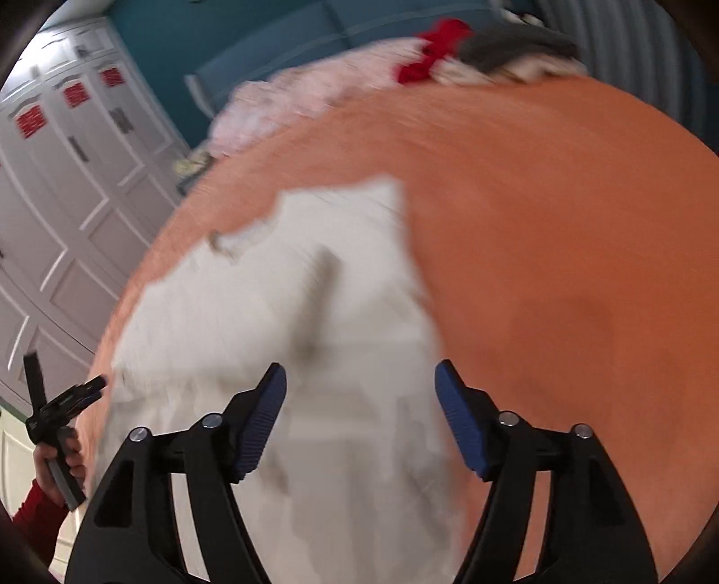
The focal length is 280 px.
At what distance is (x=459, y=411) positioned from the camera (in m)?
0.085

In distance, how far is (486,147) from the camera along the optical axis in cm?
36.1

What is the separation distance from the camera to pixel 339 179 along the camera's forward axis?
0.448 m

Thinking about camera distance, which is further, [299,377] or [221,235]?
[221,235]

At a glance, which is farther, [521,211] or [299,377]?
[521,211]

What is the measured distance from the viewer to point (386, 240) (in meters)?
0.260

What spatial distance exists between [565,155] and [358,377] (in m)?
0.415

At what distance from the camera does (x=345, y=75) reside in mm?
902

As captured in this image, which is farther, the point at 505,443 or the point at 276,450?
the point at 276,450

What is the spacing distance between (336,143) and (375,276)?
49.1 cm

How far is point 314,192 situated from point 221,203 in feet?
1.341

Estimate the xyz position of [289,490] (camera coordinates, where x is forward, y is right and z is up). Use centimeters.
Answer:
(15.2, -4.9, -13.8)

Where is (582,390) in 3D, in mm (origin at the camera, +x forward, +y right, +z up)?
(136, 153, -68)

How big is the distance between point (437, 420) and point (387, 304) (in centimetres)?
10.0

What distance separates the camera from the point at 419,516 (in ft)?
0.393

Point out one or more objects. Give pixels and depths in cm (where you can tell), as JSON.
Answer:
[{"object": "orange bedspread", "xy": [561, 224], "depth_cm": 22.5}, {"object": "garment", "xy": [288, 315]}]

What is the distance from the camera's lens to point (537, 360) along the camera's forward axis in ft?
0.542

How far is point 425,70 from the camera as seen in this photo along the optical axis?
775 mm
